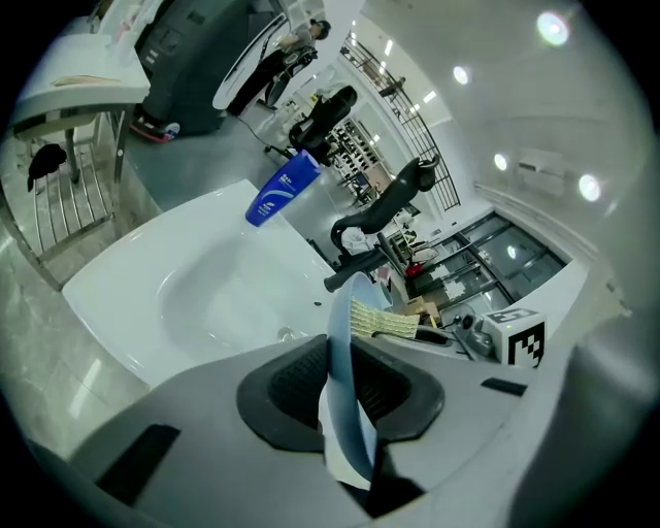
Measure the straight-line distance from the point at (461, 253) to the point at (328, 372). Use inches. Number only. 223.1
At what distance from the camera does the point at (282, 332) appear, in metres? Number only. 0.369
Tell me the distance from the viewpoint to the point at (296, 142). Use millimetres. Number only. 1370
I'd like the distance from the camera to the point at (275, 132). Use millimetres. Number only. 1856
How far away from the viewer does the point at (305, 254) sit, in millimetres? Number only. 413
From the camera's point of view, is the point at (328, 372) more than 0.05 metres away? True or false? True
